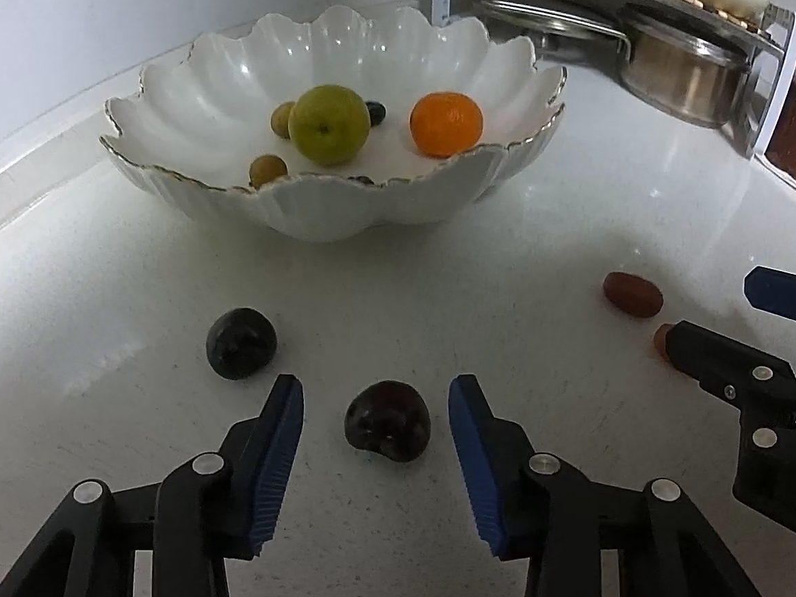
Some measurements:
1. What's the z-distance of the green fruit from the camera, in metres? Reply in plain English.
Seen from the camera, the green fruit lies at a depth of 0.224 m.
2. How wide does the hand have to open to take the green fruit, in metres? Reply in plain English.
The green fruit is approximately 0.048 m in width.
